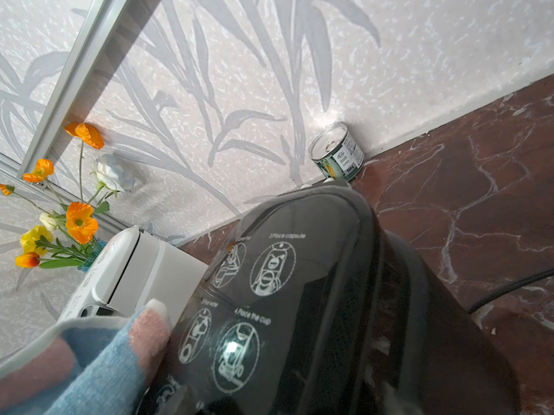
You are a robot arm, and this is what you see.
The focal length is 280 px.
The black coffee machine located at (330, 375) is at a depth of 0.085 metres.
